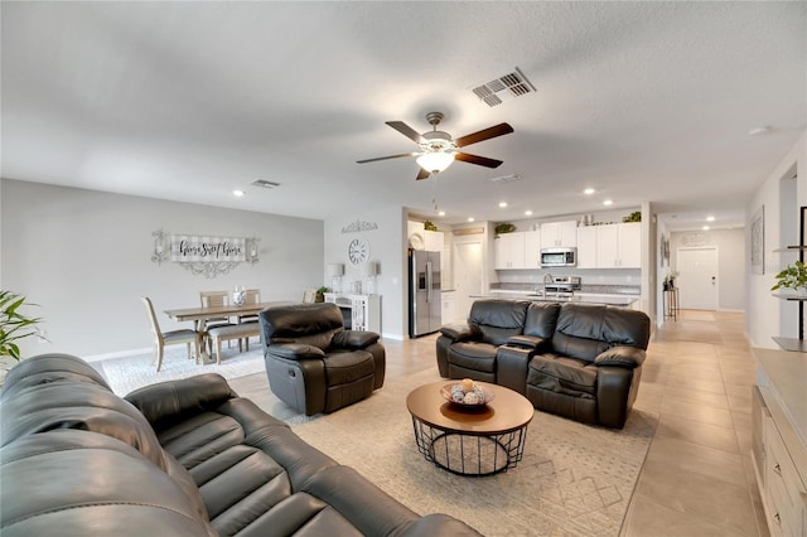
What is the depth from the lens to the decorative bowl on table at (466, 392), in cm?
236.3
